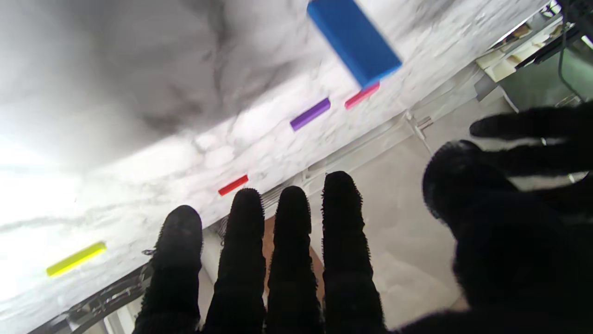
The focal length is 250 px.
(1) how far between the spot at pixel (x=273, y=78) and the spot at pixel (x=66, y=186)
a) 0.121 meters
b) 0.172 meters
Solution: a
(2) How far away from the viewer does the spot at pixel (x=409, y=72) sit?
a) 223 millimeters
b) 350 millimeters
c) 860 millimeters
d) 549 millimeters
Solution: b
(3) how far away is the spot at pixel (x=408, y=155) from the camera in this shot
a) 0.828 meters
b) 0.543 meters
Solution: a
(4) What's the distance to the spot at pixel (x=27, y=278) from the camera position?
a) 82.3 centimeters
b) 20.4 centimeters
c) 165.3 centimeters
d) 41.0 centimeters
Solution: b
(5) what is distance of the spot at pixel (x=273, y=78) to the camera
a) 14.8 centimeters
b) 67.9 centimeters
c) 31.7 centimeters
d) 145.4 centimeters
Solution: a
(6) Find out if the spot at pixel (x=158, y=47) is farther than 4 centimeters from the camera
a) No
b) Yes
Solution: b
